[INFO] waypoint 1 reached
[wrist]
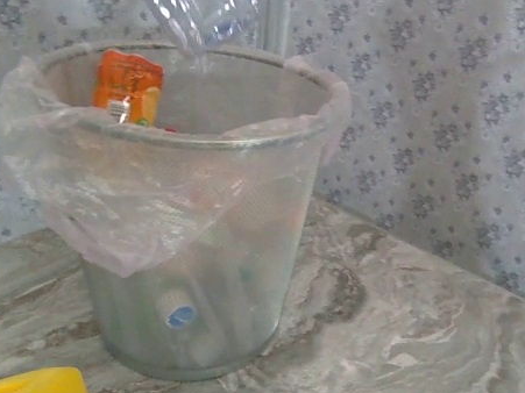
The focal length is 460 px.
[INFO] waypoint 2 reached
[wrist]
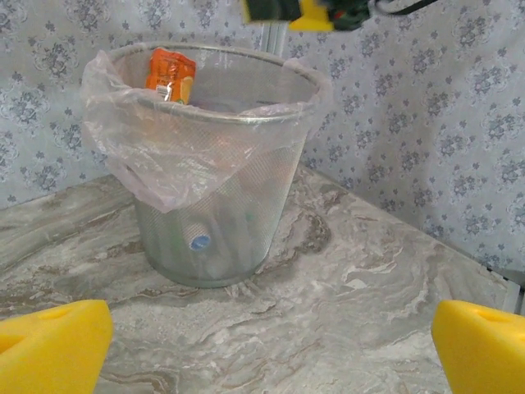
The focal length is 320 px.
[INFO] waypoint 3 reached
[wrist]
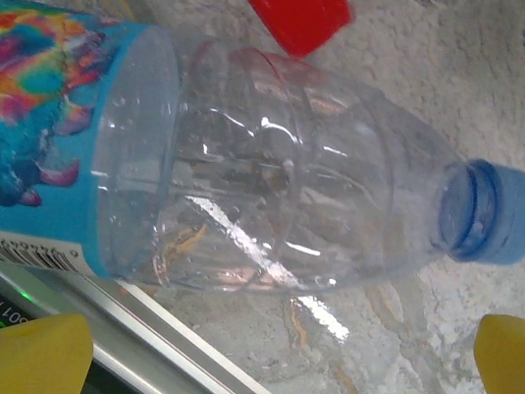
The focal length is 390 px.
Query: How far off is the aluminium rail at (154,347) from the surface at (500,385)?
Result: ~0.146 metres.
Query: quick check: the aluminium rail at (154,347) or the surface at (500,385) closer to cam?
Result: The surface at (500,385).
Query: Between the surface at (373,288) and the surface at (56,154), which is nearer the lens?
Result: The surface at (56,154).
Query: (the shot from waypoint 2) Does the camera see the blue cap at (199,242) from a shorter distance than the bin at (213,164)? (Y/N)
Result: N.
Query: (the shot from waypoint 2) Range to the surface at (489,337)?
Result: ~0.069 metres.
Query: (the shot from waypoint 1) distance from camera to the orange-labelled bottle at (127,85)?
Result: ~0.443 metres.
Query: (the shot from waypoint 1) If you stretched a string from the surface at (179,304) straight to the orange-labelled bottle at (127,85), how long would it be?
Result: ~0.208 metres.
